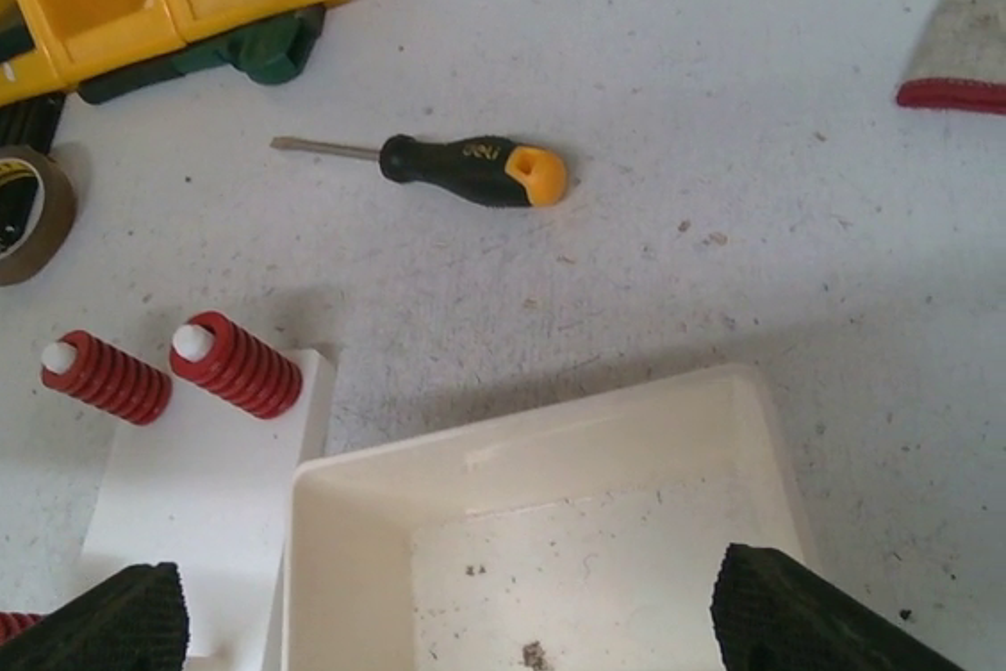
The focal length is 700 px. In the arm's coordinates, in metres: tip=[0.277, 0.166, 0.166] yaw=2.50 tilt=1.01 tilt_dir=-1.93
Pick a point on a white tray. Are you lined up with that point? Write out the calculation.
White tray: pixel (568, 527)
Going straight down, the gripper lands at: (638, 661)
Error right in the picture ≈ -0.019 m
Error up in the picture ≈ 0.044 m
Picture right, in the arm's axes = (cos(yaw), sin(yaw)) = (cos(2.50), sin(2.50)) = (-0.801, 0.598)
Picture up, in the arm's axes = (-sin(yaw), cos(yaw)) = (-0.598, -0.801)
Move = error right × picture right + error up × picture up = -0.019 × (-0.801, 0.598) + 0.044 × (-0.598, -0.801) = (-0.011, -0.047) m
Goal = tip + move = (0.277, 0.166) + (-0.011, -0.047) = (0.266, 0.119) m
Distance to move = √((-0.011)² + (-0.047)²) = 0.048 m
Lined up (within 0.02 m)? 0.048 ≥ 0.02, so no
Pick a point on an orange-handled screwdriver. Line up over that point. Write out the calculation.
Orange-handled screwdriver: pixel (489, 170)
Going straight down, the gripper lands at: (638, 661)
Error right in the picture ≈ -0.032 m
Error up in the picture ≈ 0.192 m
Picture right, in the arm's axes = (cos(yaw), sin(yaw)) = (cos(2.50), sin(2.50)) = (-0.801, 0.598)
Picture up, in the arm's axes = (-sin(yaw), cos(yaw)) = (-0.598, -0.801)
Move = error right × picture right + error up × picture up = -0.032 × (-0.801, 0.598) + 0.192 × (-0.598, -0.801) = (-0.089, -0.173) m
Goal = tip + move = (0.277, 0.166) + (-0.089, -0.173) = (0.188, -0.007) m
Distance to move = √((-0.089)² + (-0.173)²) = 0.195 m
Lined up before the move (within 0.02 m)? 0.195 ≥ 0.02, so no
